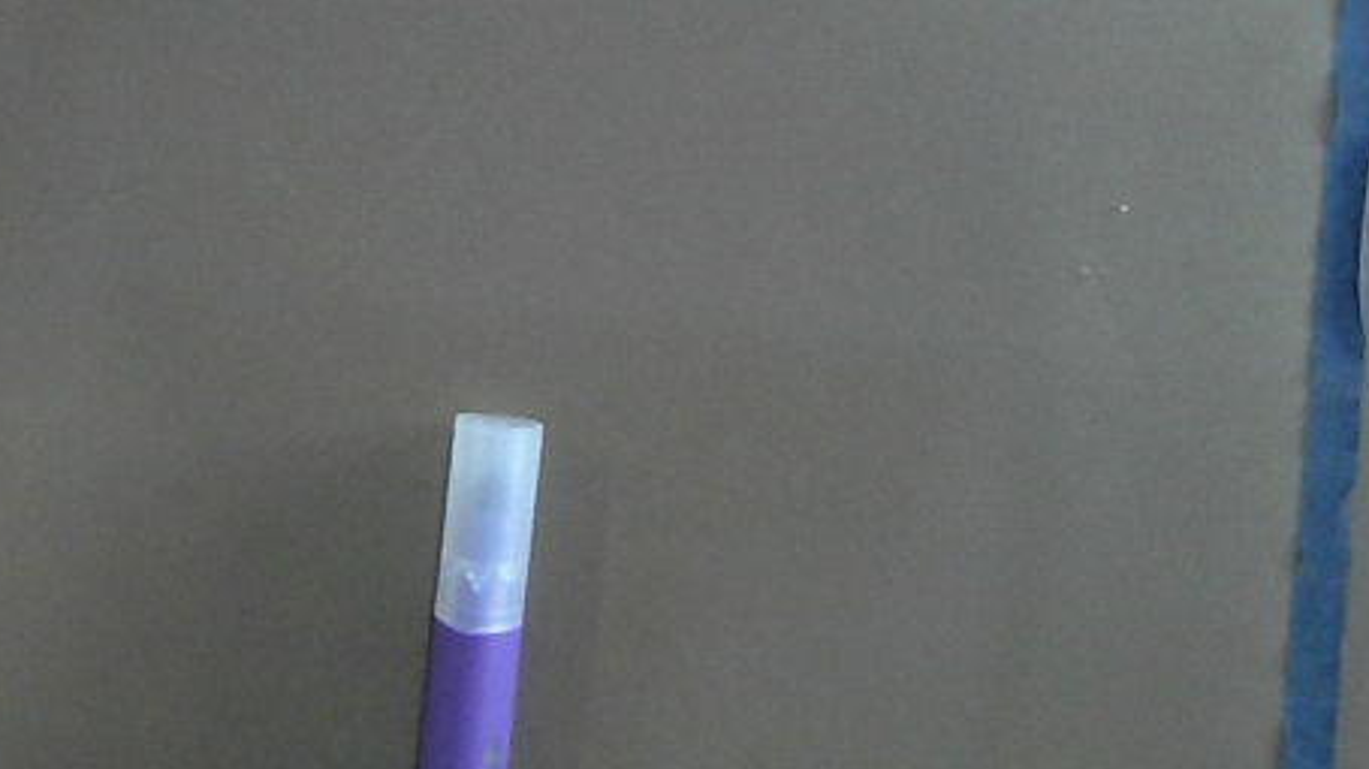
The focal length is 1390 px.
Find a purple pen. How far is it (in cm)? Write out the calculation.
Position in the image: (496, 447)
Edge pixels: (429, 673), (513, 683)
Apparent span = √((513 - 429)² + (683 - 673)²) = 85 px
Physical span ≈ 1.5 cm
Depth = focal length · physical span / apparent span = 1390 · 1.5 / 85 = 24.5 cm
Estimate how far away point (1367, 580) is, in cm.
25.2
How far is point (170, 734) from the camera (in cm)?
25.4
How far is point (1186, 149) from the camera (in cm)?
25.4
